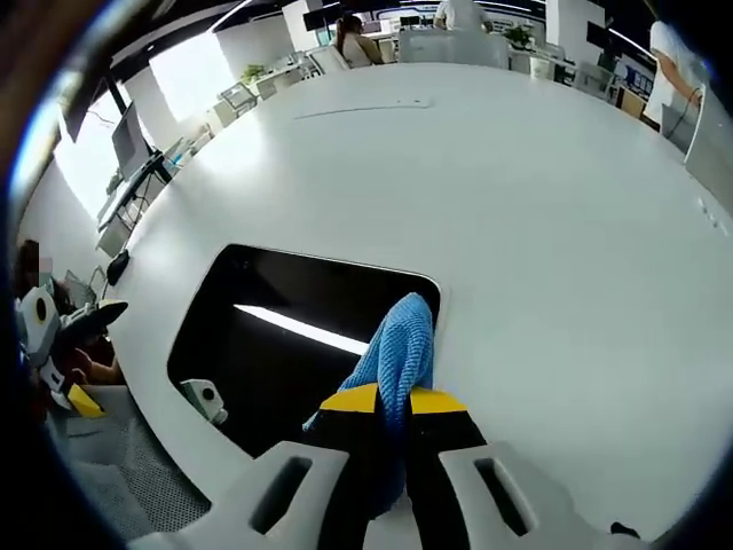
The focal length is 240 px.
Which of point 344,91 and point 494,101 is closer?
point 494,101

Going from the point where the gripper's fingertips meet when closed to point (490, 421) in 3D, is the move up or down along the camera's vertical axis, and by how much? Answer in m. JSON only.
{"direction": "down", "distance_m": 0.025}

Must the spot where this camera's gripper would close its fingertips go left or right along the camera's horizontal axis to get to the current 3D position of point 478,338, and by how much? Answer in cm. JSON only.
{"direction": "right", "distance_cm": 4.9}

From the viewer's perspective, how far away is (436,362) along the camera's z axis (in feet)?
0.430

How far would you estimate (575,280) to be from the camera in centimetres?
13.9

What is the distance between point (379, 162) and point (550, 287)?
21.4 centimetres

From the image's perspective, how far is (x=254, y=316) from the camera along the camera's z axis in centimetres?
16.8

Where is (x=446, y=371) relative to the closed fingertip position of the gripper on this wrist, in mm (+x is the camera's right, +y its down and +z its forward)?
(27, -2, 0)

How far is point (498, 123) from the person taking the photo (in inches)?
11.09

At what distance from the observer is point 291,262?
18.8cm

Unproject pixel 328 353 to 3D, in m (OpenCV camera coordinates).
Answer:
(-0.032, 0.047, 0.143)

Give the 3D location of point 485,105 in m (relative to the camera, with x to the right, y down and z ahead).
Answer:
(0.193, -0.316, 0.326)

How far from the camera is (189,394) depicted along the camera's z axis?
140 millimetres

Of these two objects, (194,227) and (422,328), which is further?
(194,227)

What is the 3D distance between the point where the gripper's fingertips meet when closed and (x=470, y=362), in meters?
0.042

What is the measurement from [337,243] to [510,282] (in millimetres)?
136

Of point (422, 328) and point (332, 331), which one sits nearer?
point (422, 328)

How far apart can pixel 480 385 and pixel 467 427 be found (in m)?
0.060

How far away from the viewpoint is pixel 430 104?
1.126 feet

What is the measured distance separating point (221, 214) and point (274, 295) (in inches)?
7.45

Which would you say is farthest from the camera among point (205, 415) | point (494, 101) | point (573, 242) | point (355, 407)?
point (494, 101)

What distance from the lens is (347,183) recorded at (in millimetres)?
237

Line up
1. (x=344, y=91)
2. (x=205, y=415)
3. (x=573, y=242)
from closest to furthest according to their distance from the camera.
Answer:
1. (x=205, y=415)
2. (x=573, y=242)
3. (x=344, y=91)

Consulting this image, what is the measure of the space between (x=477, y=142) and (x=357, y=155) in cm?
15.1

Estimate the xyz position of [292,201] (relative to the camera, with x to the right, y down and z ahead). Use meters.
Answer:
(-0.094, -0.084, 0.241)

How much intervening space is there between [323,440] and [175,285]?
283 mm

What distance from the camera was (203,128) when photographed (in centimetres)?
268.6
